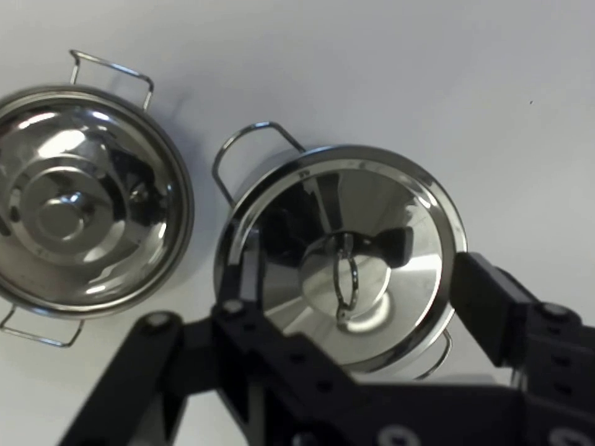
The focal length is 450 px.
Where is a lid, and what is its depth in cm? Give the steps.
Location: (70, 196)
Edge pixels: (17, 303), (119, 98)
Span in pixels = sqrt((119 - 17)^2 + (303 - 98)^2) = 229 px
True span: about 10.2 cm
Distance = focal length * true span / span in pixels = 450 * 10.2 / 229 = 20.0 cm
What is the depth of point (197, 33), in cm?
21.5
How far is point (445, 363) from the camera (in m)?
0.270
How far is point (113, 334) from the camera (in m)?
0.249
